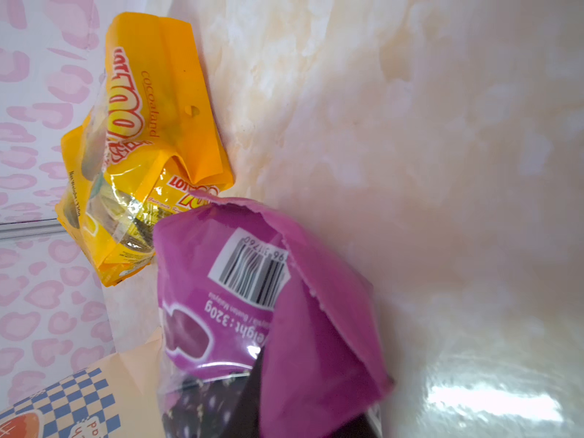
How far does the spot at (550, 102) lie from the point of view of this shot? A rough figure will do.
3 in
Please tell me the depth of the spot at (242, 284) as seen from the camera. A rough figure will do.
4 in
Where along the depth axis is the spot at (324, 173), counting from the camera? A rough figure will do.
6 in
